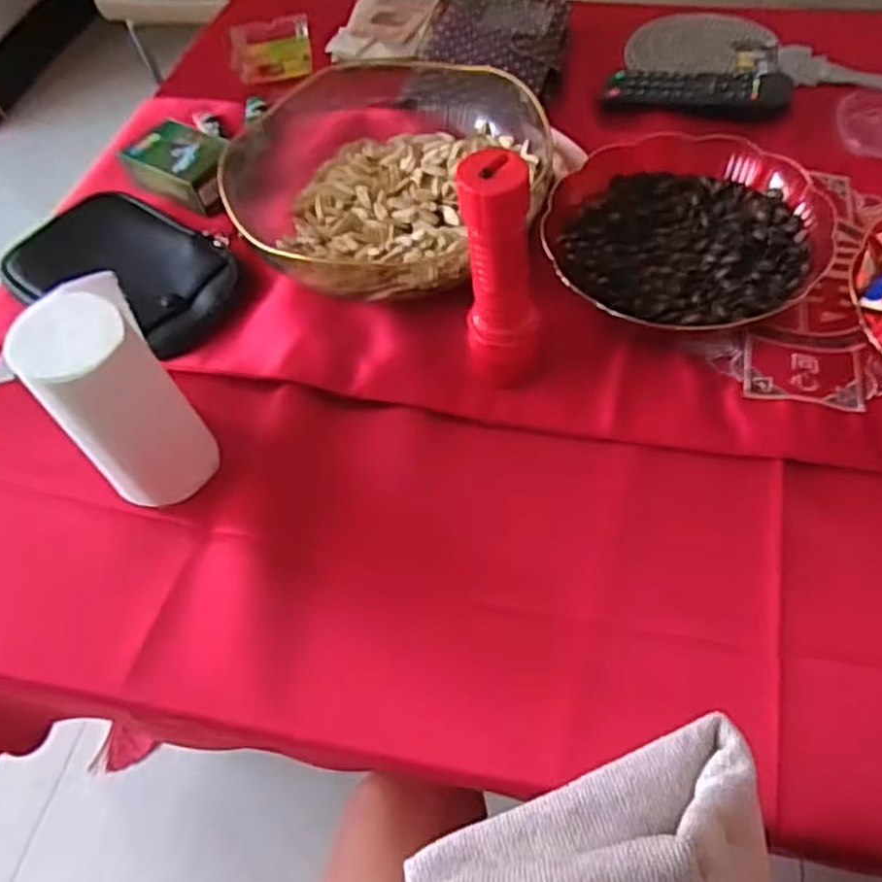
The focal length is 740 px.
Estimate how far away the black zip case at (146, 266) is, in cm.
55.4
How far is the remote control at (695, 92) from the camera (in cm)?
63.7
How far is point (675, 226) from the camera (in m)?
0.52
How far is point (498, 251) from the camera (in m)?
0.43
